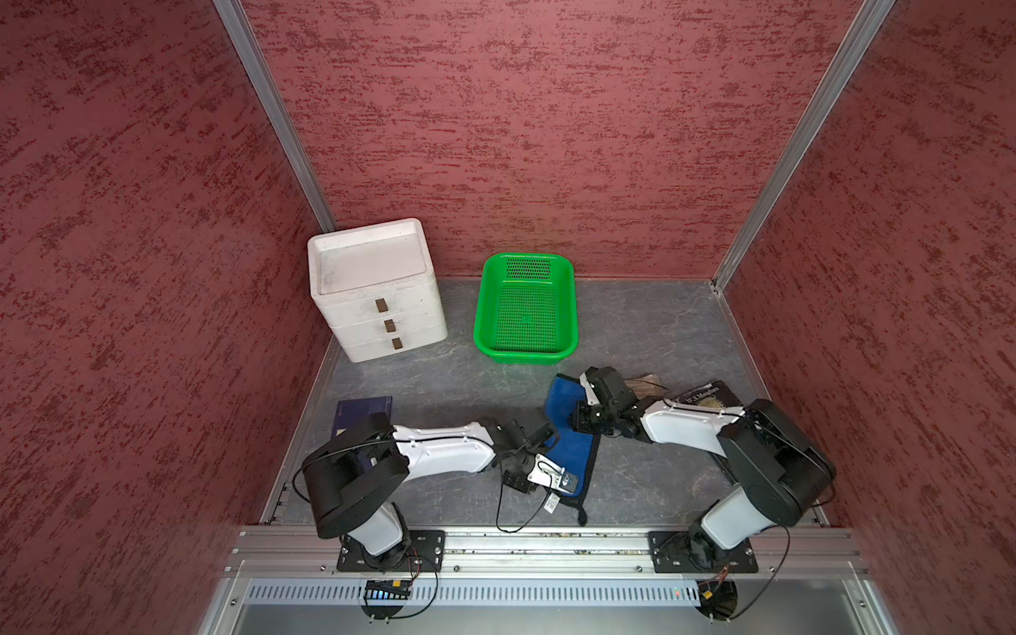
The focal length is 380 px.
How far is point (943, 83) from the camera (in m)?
0.614
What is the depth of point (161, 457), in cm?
59.7
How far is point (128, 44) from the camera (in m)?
0.545
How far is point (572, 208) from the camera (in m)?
1.059
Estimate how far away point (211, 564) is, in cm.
70.5
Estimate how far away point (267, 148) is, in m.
0.849
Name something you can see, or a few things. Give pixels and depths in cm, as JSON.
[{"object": "green plastic basket", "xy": [526, 305], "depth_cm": 115.2}, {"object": "white three-drawer cabinet", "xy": [375, 284], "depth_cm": 88.0}, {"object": "aluminium rail frame", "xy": [808, 581], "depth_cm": 77.0}]
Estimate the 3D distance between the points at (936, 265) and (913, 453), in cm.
32.0
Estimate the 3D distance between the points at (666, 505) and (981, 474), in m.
0.477
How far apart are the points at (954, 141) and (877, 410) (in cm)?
46.8
